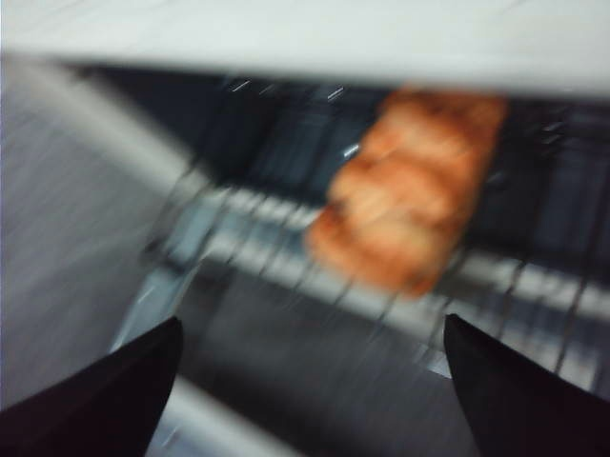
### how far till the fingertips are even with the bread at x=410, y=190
51mm.

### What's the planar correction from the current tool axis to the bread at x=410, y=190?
36mm right, then 26mm up.

